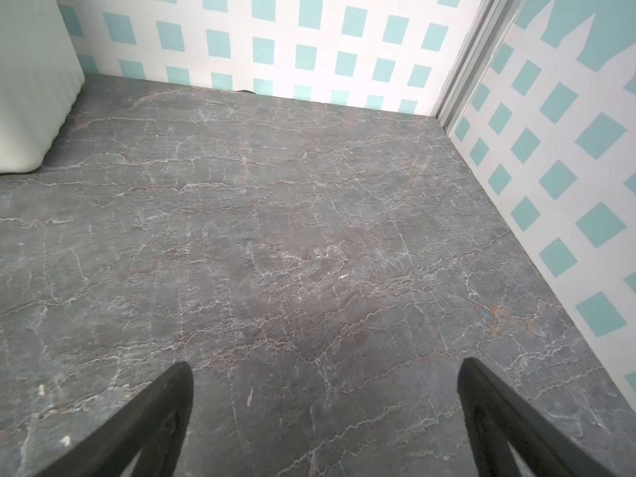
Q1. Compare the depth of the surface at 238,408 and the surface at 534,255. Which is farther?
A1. The surface at 534,255

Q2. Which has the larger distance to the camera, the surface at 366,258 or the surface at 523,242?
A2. The surface at 523,242

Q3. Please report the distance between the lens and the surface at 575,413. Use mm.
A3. 182 millimeters

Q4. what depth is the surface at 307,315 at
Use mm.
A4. 194 millimeters

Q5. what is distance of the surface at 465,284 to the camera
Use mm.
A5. 235 millimeters

